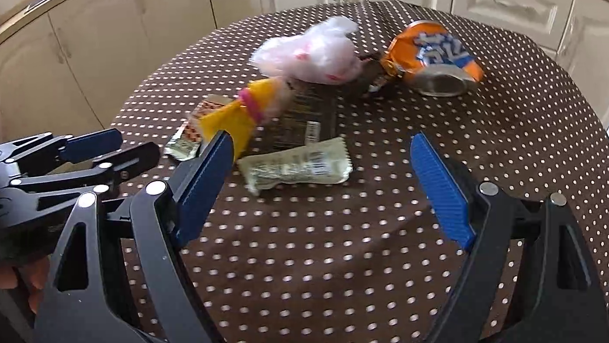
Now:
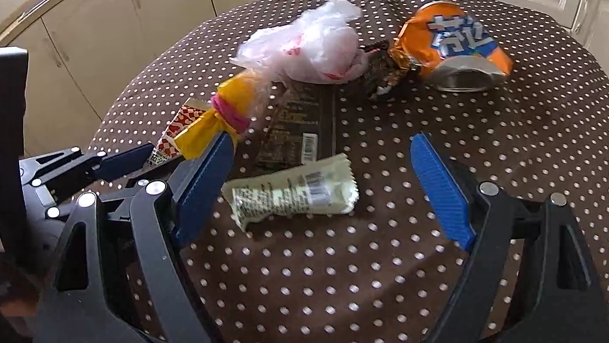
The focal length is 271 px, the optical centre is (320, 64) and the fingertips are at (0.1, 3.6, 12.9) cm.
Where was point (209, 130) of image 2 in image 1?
[231, 118]
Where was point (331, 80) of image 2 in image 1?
[332, 81]
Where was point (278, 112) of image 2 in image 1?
[288, 104]
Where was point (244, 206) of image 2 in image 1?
[258, 175]
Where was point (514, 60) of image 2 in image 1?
[488, 72]
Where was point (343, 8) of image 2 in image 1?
[344, 24]
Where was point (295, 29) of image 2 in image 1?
[303, 39]
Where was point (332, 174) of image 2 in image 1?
[331, 153]
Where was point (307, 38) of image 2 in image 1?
[313, 46]
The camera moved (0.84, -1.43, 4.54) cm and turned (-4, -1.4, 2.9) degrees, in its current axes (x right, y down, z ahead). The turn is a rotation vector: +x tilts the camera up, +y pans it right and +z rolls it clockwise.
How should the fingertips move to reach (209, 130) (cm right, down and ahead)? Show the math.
Match in image 1: (231, 118)
Lens distortion: too large to triangulate
Estimated depth ≈ 16.2 cm
Right of the camera ≈ -7.3 cm
Down from the camera ≈ 4.3 cm
Offset = (right, down, depth) − fingertips = (-7.3, 4.3, 16.2) − (0.1, 3.6, 12.9) = (-7.4, 0.7, 3.3) cm
If I closed now, would that point be between the fingertips? no
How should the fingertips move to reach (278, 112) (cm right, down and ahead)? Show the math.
Match in image 1: (288, 104)
Lens distortion: small
Without the rotation = (288, 104) rotated by (4, 1.4, -2.9) degrees = (296, 86)
Disparity in y = 86 − 112 = -26 px
Pixels from centre = 86 − 64 = 22 px
Depth = (focal length × move down − pixels from centre × move ahead) / disparity = (271 × (-1.43) − 22 × 4.54) / (-26) = (-387.53 − 99.88) / (-26) = -487.41 / (-26) = 18.7 cm
Right of the camera = (x − centre x) × depth / focal length = (278 − 320) × 18.7 / 271 = -2.9 cm
Down from the camera = (y − centre y) × depth / focal length = (112 − 64) × 18.7 / 271 = 3.3 cm
Offset = (right, down, depth) − fingertips = (-2.9, 3.3, 18.7) − (0.1, 3.6, 12.9) = (-3.0, -0.3, 5.8) cm
If I closed now, would that point be between the fingertips? no
